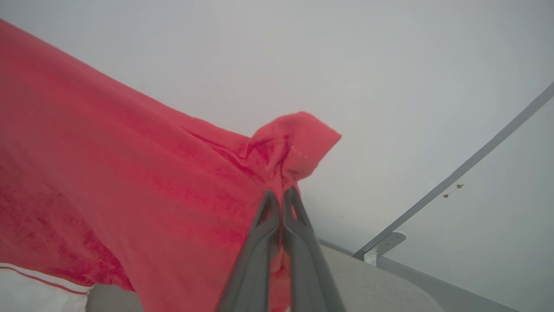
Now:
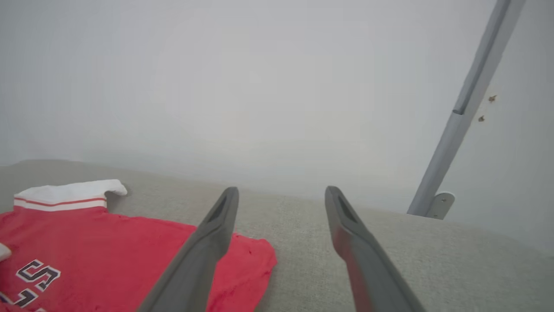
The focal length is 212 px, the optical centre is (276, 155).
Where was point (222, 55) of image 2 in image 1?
[235, 93]
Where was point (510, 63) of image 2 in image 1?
[484, 166]
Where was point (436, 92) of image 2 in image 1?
[417, 171]
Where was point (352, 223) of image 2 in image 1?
on the gripper
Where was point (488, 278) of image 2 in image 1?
out of view
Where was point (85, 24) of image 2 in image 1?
[88, 20]
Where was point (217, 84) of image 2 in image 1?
[225, 113]
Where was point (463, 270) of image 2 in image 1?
out of view
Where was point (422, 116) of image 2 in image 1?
[400, 183]
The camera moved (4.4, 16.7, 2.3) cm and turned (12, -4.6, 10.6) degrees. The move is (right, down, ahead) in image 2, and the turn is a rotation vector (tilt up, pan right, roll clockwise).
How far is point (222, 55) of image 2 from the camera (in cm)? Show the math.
In image 1: (235, 93)
Lens distortion: small
Corrected for the turn = (235, 93) rotated by (-12, 4.6, -10.6) degrees = (247, 146)
Shift in y = 146 - 55 = 91 px
Pixels from centre = 146 - 155 = -9 px
Depth = (focal length * move down - pixels from centre * move ahead) / shift = (212 * 16.7 - (-9) * 2.3) / 91 = (3540.4 - (-20.7)) / 91 = 3561.1 / 91 = 39.1 cm
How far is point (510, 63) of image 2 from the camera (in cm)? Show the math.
In image 1: (484, 166)
Lens distortion: too large to triangulate
Estimated depth ~ 31.5 cm
